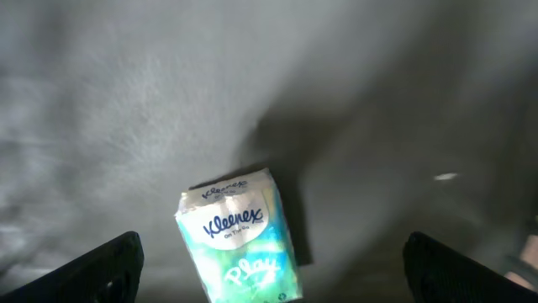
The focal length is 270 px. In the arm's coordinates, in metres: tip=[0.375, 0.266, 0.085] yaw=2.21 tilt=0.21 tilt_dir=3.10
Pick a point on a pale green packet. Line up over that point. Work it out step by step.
Pale green packet: at (230, 220)
Going straight down, the gripper lands at: (258, 198)
Offset right in the picture: about -0.014 m
Offset up in the picture: about -0.010 m
Picture right, in the arm's axes = (cos(yaw), sin(yaw)) = (cos(2.21), sin(2.21)) = (-0.597, 0.803)
Picture up, in the arm's axes = (-sin(yaw), cos(yaw)) = (-0.803, -0.597)
Move = offset right * picture right + offset up * picture up = -0.014 * (-0.597, 0.803) + (-0.010) * (-0.803, -0.597) = (0.016, -0.005) m
Target = tip + move = (0.375, 0.266) + (0.016, -0.005) = (0.391, 0.261) m
Length of the move = sqrt(0.016^2 + (-0.005)^2) = 0.017 m
Lined up already (within 0.02 m)? 0.017 < 0.02, so yes
